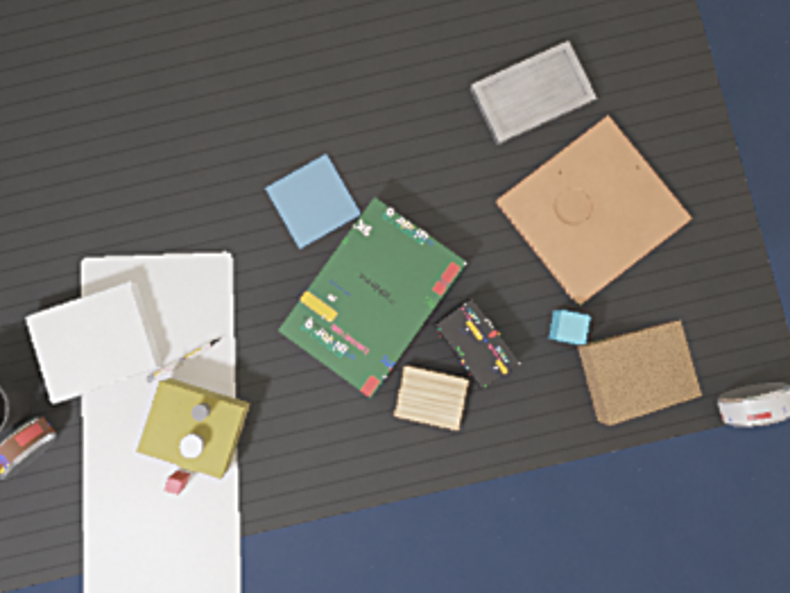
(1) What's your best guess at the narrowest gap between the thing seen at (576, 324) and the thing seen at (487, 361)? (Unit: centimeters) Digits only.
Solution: 5.7
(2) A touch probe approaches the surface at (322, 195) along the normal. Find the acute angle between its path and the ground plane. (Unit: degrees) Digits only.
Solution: 90
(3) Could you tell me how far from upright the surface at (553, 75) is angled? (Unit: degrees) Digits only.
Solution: 90
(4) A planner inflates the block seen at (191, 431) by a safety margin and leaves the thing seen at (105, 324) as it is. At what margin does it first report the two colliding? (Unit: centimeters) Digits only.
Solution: 1.8
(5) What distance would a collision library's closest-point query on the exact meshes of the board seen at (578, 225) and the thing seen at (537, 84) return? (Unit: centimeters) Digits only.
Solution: 2.9
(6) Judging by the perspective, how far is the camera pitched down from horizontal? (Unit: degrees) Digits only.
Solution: 86
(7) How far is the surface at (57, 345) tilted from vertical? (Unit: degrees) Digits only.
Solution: 90
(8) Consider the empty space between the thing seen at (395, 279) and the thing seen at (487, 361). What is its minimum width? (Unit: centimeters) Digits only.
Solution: 1.4
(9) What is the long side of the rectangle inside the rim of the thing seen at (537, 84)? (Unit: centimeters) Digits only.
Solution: 12.6
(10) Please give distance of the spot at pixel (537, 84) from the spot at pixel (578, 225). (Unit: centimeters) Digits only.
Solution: 19.8
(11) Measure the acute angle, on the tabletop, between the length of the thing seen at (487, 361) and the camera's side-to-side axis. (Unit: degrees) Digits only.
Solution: 54
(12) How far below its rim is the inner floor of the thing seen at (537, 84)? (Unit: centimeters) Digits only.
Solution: 0.8
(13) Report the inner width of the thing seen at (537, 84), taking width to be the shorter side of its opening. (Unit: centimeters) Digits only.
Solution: 6.8
